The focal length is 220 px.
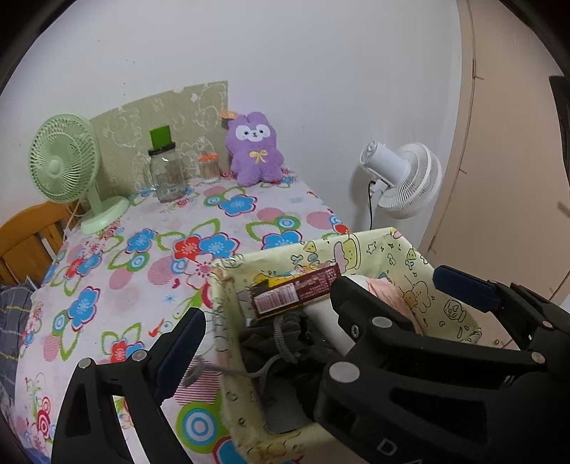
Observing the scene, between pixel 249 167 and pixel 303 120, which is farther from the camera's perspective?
pixel 303 120

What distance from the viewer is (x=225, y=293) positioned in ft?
0.57

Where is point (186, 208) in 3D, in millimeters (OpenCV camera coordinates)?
(-230, -94, 457)

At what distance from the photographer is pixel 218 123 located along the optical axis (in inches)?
21.04

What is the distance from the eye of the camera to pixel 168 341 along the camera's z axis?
8.0cm

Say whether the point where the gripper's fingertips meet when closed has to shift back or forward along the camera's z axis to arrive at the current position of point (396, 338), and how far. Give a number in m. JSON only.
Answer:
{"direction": "back", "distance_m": 0.077}

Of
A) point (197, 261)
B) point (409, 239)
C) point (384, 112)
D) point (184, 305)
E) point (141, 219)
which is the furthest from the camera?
point (409, 239)

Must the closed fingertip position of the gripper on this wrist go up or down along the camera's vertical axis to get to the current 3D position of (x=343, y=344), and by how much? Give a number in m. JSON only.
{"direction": "down", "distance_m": 0.038}

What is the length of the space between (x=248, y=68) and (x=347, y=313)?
0.66 metres

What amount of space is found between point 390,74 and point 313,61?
0.32 metres

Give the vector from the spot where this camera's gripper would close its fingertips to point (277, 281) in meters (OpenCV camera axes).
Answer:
(-0.007, -0.010, 0.039)

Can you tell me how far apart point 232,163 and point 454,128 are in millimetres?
1132

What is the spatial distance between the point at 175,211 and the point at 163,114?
0.31 meters

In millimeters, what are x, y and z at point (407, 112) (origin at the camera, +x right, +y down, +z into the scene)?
(489, -558, 672)

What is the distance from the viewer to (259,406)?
0.14 m

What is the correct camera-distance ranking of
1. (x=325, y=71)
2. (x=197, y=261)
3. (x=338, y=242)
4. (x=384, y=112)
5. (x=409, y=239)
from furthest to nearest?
(x=409, y=239), (x=384, y=112), (x=325, y=71), (x=197, y=261), (x=338, y=242)

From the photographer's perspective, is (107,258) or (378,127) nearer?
(107,258)

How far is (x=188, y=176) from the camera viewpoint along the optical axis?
60.0 cm

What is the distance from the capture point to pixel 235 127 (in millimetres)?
507

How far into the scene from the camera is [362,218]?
95.8 centimetres

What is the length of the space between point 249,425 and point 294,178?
0.56 m

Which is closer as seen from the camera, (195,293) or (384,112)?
(195,293)

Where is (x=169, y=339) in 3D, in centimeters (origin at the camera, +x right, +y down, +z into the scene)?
(-5.2, 4.0, 8.1)

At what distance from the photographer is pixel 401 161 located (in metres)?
0.60

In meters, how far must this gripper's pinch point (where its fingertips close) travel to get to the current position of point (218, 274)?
0.07

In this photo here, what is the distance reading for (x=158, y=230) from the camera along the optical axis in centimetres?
39.3

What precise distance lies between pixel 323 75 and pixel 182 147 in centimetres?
48.4
